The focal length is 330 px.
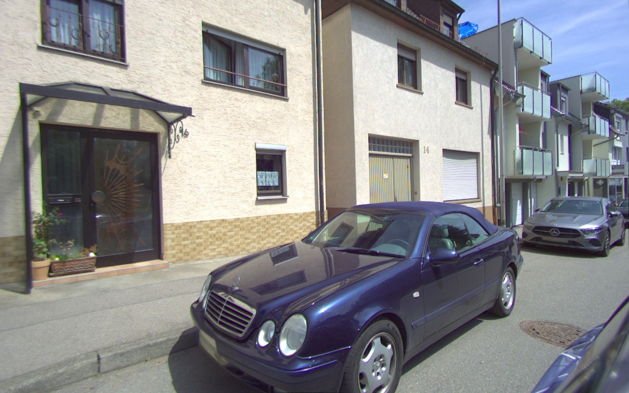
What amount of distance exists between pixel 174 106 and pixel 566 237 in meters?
9.34

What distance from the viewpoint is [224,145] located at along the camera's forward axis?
247 inches

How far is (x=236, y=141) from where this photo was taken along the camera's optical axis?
643 centimetres

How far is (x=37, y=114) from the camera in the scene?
176 inches

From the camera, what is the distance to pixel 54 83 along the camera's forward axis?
4.19 meters

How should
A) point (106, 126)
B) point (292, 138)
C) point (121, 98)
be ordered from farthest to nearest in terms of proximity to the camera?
point (292, 138)
point (106, 126)
point (121, 98)

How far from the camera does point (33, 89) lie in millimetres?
3612

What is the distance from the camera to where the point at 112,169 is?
5135 millimetres

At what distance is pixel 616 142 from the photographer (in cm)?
2698

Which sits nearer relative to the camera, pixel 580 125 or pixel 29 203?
pixel 29 203

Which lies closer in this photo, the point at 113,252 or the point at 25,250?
the point at 25,250

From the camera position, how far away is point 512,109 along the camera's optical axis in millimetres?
14763

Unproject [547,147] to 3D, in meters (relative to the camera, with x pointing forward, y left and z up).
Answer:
(18.80, -13.72, 2.51)

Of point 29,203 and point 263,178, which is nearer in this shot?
point 29,203

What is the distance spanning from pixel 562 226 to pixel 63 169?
1060 centimetres

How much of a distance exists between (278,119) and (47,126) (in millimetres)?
3989

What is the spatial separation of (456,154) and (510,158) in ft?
14.8

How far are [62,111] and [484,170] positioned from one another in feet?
45.4

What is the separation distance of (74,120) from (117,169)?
34.3 inches

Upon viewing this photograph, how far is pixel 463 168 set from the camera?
12565 millimetres

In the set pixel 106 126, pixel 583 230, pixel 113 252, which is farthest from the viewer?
pixel 583 230

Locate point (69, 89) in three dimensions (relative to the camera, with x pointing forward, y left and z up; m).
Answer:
(4.49, 3.32, 1.37)

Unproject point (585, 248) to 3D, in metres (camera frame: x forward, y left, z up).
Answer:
(8.04, -6.81, -1.33)
